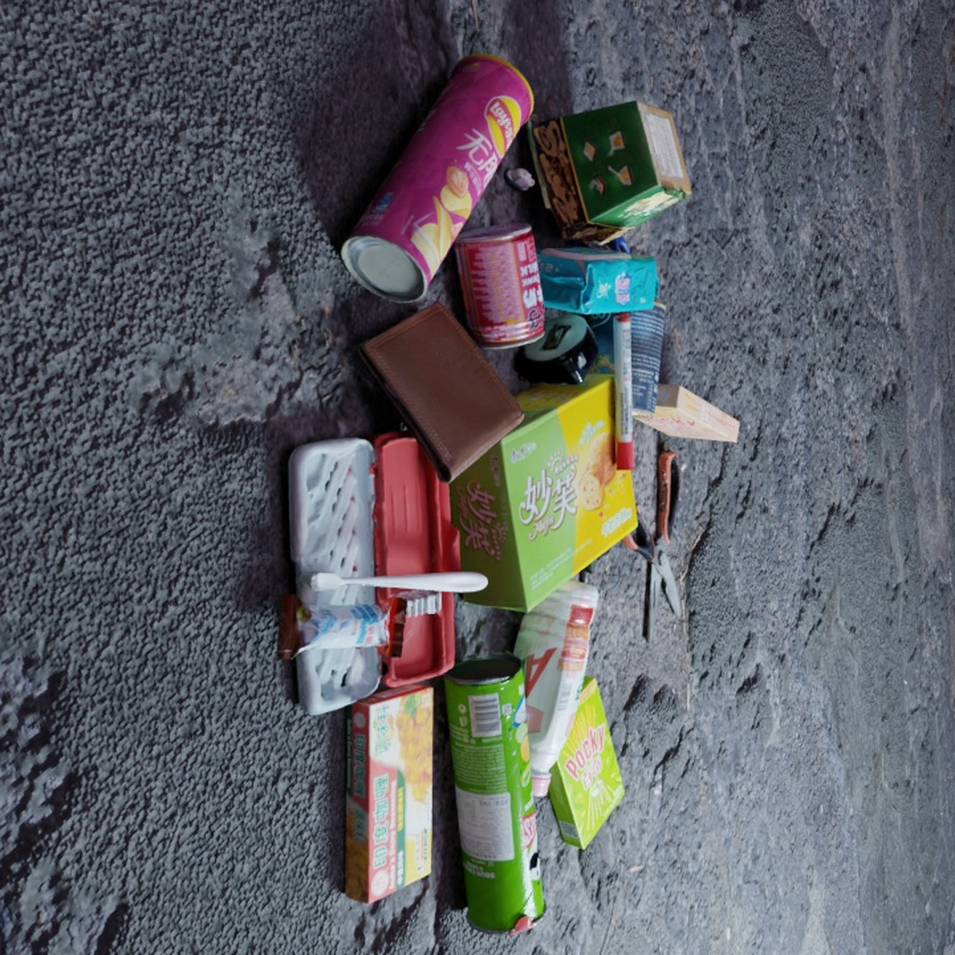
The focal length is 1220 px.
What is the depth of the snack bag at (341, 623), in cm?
87.0
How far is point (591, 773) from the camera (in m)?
1.196
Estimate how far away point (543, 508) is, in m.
1.055
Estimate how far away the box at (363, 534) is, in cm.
92.4
